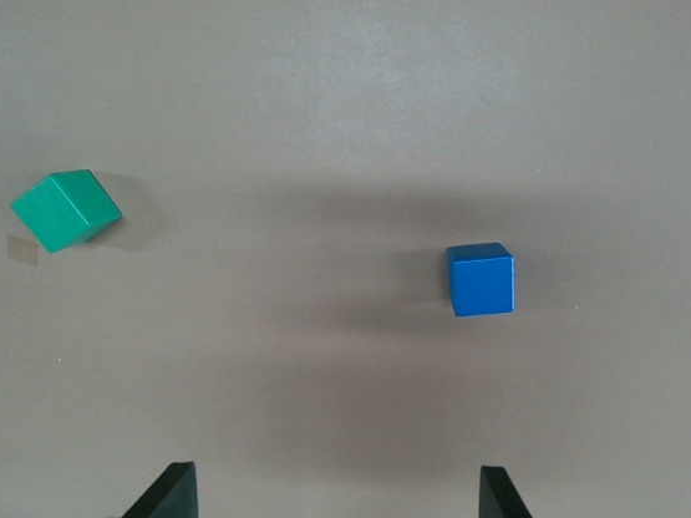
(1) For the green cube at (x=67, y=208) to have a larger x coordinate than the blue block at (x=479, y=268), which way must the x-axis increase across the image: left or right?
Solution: Left
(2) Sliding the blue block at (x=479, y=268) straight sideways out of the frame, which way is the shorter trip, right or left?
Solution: Right
